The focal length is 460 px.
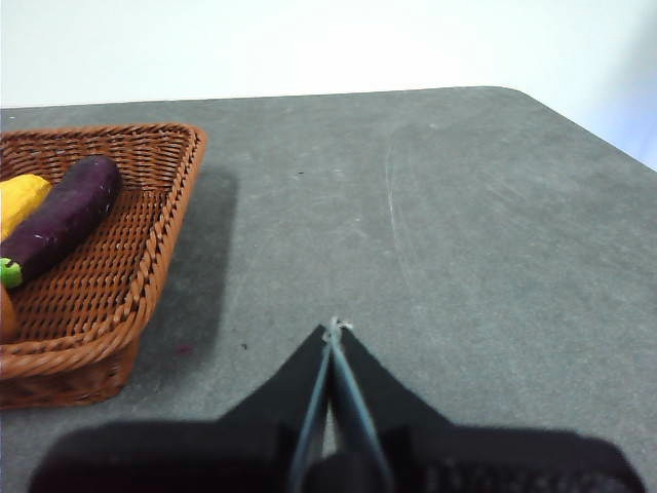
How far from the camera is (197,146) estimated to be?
38.9 cm

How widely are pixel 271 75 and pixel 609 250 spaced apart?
20.33 inches

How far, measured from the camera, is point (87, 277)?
32.4 cm

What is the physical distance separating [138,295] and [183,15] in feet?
1.755

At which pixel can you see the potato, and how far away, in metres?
(5, 313), 0.246 metres

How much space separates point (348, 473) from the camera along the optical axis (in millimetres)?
72

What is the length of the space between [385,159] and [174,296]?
0.290 m

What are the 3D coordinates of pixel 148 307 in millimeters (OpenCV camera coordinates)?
(-92, 31, 227)

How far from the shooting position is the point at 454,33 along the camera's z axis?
692 mm

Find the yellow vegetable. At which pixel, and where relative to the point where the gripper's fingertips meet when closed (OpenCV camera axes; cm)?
[17,198], offset (-23.4, -6.0, 20.8)

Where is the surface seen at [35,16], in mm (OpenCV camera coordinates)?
(-396, -300, 606)

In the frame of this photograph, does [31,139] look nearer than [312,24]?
Yes

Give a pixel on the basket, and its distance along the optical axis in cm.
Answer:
[155,236], 27.4 cm

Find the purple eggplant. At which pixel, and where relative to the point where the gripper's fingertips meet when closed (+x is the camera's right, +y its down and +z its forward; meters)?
[65, 215], offset (-0.192, -0.047, 0.196)

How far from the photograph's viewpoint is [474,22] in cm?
68.7

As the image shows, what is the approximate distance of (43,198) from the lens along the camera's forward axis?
0.358 m

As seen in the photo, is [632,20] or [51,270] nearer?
[51,270]

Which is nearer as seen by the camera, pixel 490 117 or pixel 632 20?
pixel 490 117

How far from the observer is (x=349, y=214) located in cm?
42.0

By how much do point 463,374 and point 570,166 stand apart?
0.332 meters

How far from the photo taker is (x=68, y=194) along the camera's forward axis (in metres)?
0.346
